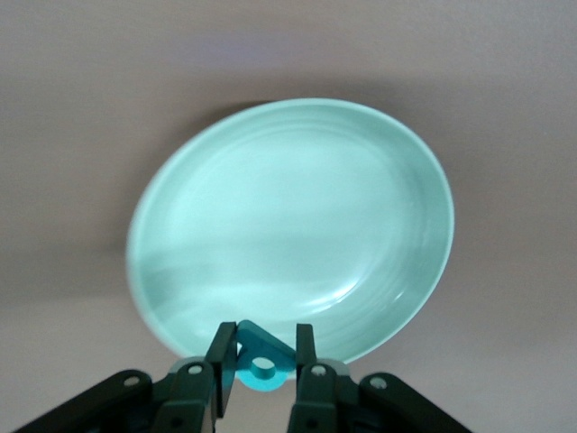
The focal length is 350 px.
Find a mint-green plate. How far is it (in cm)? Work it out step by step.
Position in the image: (303, 211)
Endpoints: (131, 223), (451, 233)
Span in the image = √((451 - 131)² + (233 - 223)²) = 320 px
Actual span ≈ 19.1 cm
Distance from the camera = focal length · actual span / span in the image = 350 · 19.1 / 320 = 20.9 cm
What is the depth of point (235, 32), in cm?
17.3
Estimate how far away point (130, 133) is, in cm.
18.5
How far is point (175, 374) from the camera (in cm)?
11.6
